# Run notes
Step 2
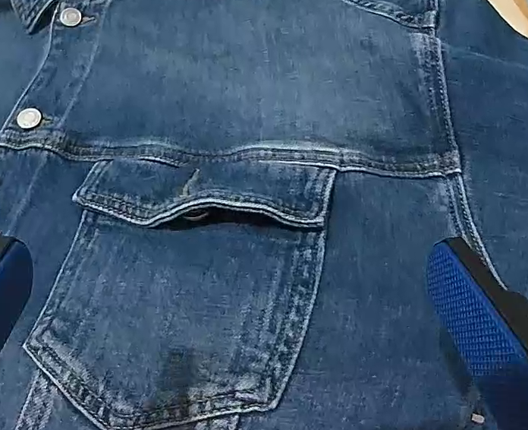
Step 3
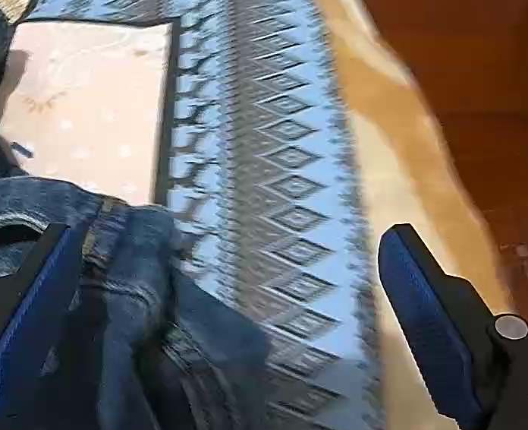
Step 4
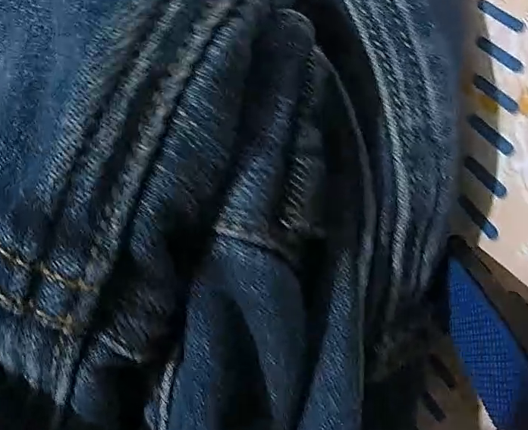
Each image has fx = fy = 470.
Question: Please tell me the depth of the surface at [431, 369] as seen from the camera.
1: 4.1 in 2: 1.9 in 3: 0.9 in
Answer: 1

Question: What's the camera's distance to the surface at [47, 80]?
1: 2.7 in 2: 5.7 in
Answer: 1

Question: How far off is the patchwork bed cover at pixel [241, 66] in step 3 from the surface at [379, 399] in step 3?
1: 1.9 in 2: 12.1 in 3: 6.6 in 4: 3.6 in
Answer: 3

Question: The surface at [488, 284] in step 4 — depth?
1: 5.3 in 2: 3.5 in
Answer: 2

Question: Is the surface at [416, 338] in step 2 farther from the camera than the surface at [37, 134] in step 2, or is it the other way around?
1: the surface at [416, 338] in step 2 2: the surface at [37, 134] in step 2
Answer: 2

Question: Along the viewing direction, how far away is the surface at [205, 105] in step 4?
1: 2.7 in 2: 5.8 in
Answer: 1

